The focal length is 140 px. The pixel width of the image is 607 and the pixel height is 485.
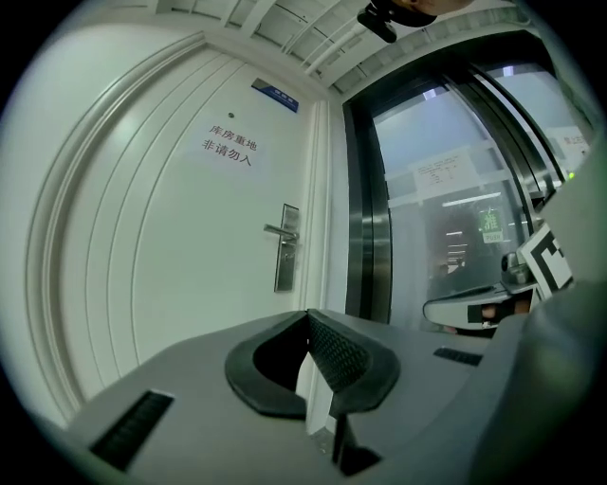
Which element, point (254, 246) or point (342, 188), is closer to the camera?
point (254, 246)

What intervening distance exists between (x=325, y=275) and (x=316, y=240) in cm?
15.0

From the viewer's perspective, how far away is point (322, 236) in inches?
23.46

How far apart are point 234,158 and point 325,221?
434 millimetres

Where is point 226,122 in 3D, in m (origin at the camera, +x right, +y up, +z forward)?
(-0.302, 0.459, 0.413)

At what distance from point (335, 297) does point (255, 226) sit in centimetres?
46.3

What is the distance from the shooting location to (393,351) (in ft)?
0.152

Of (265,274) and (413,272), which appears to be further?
(413,272)

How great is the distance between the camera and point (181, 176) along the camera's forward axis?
12.90 inches

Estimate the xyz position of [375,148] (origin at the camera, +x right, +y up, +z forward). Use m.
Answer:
(0.487, 0.655, 0.835)

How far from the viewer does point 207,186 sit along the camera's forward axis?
0.377 metres

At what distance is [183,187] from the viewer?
33.2cm

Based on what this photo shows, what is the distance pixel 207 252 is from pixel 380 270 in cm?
75.8

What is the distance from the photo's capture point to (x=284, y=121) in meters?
0.588

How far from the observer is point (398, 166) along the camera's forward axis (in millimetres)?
703

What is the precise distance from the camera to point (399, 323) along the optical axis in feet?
1.859

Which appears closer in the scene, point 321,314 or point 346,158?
point 321,314

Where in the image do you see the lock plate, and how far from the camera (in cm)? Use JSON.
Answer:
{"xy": [285, 261], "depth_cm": 52.1}
